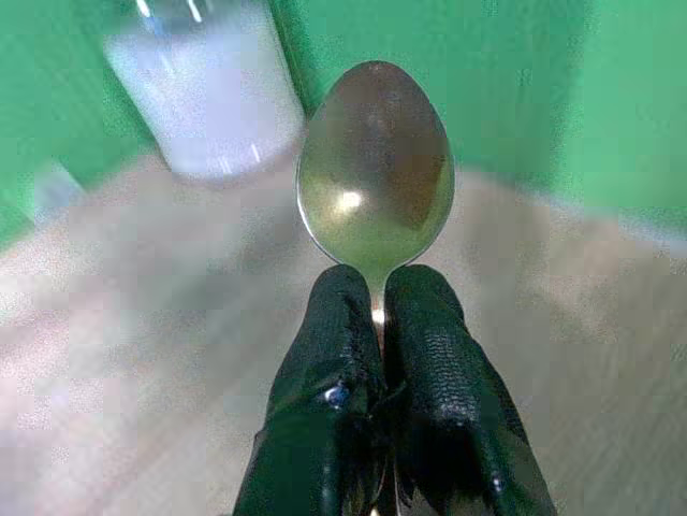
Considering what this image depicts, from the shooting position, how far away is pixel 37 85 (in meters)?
0.30

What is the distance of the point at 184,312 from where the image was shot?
0.26 metres

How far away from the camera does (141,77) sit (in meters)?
0.28

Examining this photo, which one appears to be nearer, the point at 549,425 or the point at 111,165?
the point at 549,425

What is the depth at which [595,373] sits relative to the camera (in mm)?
190

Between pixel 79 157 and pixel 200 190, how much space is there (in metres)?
0.10

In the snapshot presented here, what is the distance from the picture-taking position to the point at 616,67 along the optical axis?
0.638 feet

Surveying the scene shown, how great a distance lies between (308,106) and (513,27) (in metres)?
0.17

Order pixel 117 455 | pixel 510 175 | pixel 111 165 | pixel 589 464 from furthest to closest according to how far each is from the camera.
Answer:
pixel 111 165 → pixel 510 175 → pixel 117 455 → pixel 589 464

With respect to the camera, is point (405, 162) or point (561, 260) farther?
point (561, 260)

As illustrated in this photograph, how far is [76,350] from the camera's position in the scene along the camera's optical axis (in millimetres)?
254

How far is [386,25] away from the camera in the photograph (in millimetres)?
266

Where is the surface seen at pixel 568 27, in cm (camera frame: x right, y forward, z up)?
(10.3, 19.8, 10.3)

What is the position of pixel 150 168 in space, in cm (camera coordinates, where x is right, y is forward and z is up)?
(-16.0, 36.2, 7.0)

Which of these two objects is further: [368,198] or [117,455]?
[117,455]

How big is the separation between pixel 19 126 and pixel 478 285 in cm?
32.6

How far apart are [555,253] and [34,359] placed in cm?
30.3

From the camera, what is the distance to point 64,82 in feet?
1.02

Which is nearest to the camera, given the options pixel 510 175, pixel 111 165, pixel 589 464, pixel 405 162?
pixel 405 162

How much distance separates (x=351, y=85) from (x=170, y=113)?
8.71 inches

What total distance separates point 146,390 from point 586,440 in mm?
207

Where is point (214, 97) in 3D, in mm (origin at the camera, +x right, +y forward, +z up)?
(-85, 286, 102)

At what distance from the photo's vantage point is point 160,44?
0.27 metres
